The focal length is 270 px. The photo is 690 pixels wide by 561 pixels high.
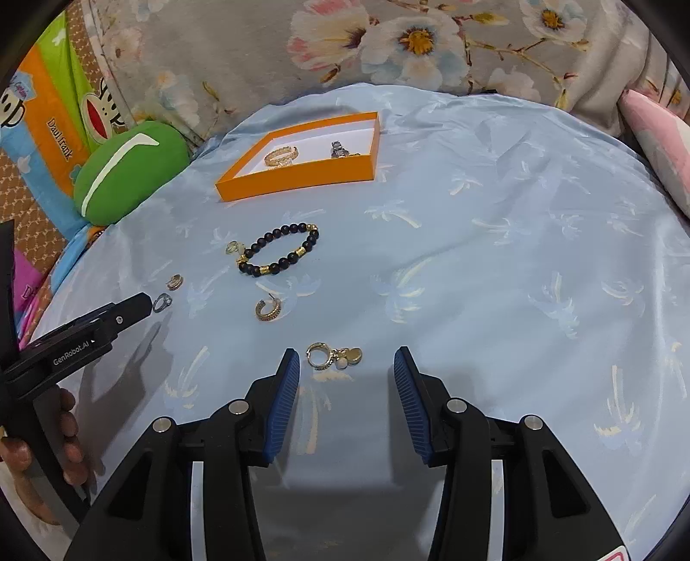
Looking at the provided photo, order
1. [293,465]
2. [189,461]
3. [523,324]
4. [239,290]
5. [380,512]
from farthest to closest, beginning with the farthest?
[239,290] > [523,324] > [293,465] > [380,512] > [189,461]

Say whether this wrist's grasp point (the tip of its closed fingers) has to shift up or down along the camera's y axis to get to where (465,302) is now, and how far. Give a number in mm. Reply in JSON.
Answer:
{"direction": "up", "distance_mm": 29}

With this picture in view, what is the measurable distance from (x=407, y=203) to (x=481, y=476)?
22.3cm

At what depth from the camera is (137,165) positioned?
45.0 cm

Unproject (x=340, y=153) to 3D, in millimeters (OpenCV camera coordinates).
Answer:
(-9, -185, 329)

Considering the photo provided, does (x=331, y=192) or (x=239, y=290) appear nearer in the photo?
(x=239, y=290)

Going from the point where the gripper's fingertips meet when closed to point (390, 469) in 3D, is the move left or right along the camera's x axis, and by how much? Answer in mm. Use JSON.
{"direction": "right", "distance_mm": 18}

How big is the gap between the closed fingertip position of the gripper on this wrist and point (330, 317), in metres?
0.04

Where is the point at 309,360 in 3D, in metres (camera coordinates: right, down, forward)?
(-0.020, 0.039, 0.142)

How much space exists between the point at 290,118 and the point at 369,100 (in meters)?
0.16

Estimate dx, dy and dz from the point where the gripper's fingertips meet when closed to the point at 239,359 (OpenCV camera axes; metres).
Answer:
(-0.068, 0.007, 0.023)

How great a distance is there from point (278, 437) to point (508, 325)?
0.429ft

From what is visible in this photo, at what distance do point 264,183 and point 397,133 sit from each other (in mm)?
227

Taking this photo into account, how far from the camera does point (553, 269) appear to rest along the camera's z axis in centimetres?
14.9

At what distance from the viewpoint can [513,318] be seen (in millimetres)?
134

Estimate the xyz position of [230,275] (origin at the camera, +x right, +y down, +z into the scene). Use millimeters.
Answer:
(-98, -13, 210)

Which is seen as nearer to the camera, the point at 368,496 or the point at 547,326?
the point at 368,496

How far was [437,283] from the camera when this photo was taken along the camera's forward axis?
164mm

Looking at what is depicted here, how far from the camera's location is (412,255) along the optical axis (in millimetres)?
185

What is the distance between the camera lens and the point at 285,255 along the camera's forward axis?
0.21 m

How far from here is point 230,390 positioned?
138 mm

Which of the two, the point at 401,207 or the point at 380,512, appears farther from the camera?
the point at 401,207

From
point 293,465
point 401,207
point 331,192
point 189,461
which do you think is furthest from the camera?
point 331,192

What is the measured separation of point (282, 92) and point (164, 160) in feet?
1.09

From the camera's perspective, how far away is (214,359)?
15.5cm

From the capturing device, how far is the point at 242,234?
252mm

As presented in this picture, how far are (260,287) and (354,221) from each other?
0.10 m
